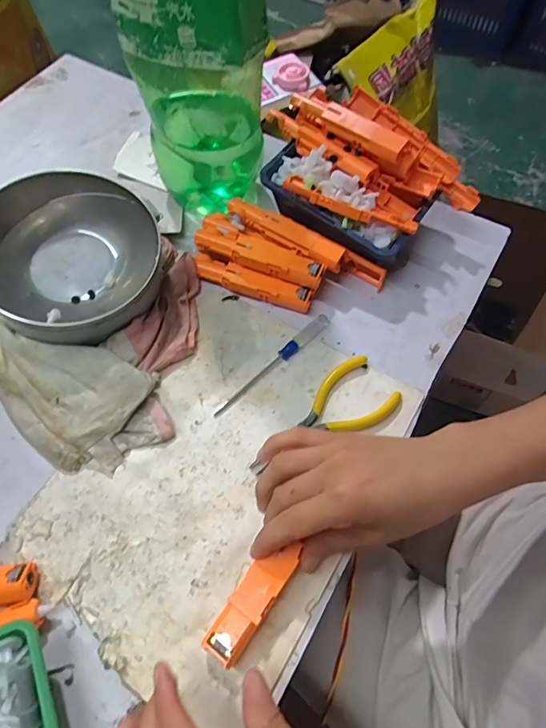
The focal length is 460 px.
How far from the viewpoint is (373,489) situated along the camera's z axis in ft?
0.85

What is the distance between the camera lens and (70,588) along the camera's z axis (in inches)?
12.15

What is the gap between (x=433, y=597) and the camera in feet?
1.40

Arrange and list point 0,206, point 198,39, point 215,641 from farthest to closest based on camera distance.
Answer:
point 0,206
point 198,39
point 215,641

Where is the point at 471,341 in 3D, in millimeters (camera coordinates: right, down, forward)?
(346, -40, 804)

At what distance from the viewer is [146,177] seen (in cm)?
48.6

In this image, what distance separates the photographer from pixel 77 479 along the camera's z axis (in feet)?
1.13

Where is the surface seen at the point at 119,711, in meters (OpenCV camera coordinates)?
(-0.091, 0.207, 0.276)

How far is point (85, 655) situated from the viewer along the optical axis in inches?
11.50

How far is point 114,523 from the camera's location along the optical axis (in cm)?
33.0

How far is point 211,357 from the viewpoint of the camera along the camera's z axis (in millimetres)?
394

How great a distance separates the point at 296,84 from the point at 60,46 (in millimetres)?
1760

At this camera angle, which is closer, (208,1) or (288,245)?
(208,1)

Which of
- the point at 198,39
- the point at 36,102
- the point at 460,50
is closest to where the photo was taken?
the point at 198,39

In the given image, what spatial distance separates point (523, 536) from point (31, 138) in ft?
2.13

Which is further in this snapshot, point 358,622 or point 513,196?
point 513,196

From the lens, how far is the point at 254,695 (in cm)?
23.5

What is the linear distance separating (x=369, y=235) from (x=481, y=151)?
1203mm

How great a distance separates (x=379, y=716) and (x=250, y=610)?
0.19m

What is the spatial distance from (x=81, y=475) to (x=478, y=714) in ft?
1.13

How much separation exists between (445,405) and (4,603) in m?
0.89

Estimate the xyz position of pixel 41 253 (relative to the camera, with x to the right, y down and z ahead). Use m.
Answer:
(-0.199, -0.095, 0.398)

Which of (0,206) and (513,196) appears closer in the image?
(0,206)
